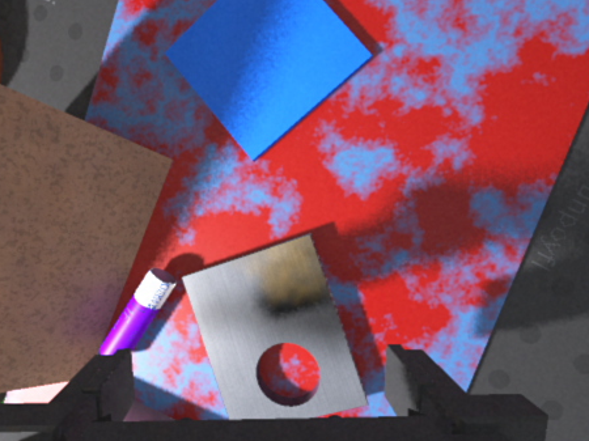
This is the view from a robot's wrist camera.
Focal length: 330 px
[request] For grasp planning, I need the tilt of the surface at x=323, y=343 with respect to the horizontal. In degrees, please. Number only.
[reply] 0
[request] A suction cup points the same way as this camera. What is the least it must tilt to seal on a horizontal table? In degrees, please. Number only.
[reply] 5
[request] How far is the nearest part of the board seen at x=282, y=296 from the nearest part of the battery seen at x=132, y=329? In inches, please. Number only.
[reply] 0.2
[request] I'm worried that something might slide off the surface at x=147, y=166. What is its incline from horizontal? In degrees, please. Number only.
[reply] 61
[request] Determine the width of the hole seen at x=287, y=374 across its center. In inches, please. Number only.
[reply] 1.2
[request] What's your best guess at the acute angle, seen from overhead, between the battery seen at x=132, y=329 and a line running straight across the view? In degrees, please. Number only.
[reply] 56
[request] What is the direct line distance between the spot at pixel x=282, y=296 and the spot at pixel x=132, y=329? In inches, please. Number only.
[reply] 2.9
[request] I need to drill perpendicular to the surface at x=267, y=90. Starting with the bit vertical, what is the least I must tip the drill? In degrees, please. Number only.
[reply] 0
